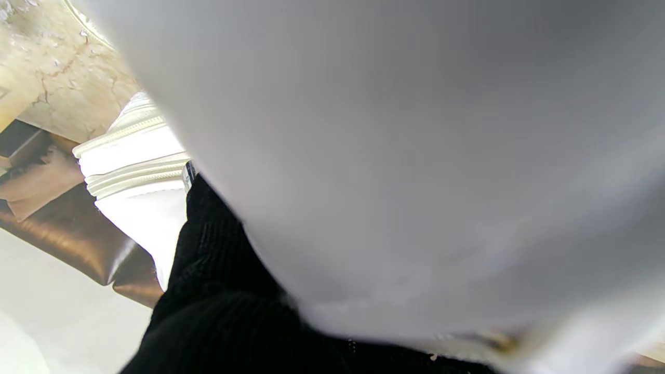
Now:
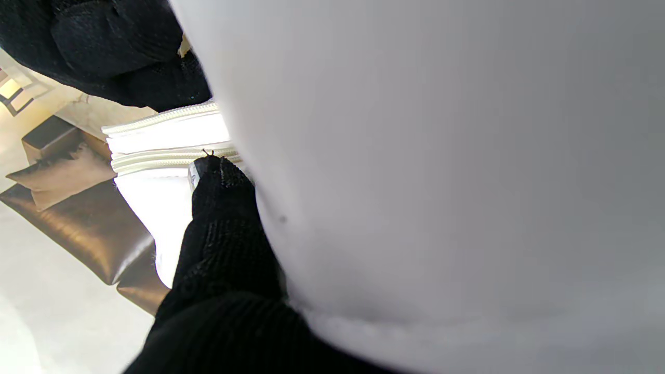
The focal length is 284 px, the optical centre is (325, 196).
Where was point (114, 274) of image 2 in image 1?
[107, 274]
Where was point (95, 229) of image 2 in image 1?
[81, 232]
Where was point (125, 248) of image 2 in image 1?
[115, 247]
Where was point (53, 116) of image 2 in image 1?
[15, 121]
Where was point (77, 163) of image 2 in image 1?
[50, 167]
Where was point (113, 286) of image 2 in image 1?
[109, 286]
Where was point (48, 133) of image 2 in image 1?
[13, 139]
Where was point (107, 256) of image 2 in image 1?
[98, 258]
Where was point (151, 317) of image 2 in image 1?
[149, 313]
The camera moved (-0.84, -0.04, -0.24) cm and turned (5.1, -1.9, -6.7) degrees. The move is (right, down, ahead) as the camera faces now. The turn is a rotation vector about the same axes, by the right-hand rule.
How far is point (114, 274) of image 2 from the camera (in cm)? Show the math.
In image 1: (107, 274)
Lens distortion: small
Corrected for the turn = (107, 274) rotated by (-5.1, 1.9, 6.7) degrees = (108, 274)
Disparity in x = 108 − 114 = -6 px, too small to triangulate
Estimated depth ≈ 46.7 cm
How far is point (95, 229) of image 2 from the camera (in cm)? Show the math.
In image 1: (81, 232)
Lens distortion: small
Corrected for the turn = (81, 232) rotated by (-5.1, 1.9, 6.7) degrees = (91, 229)
Disparity in x = 91 − 95 = -4 px, too small to triangulate
Estimated depth ≈ 52.8 cm
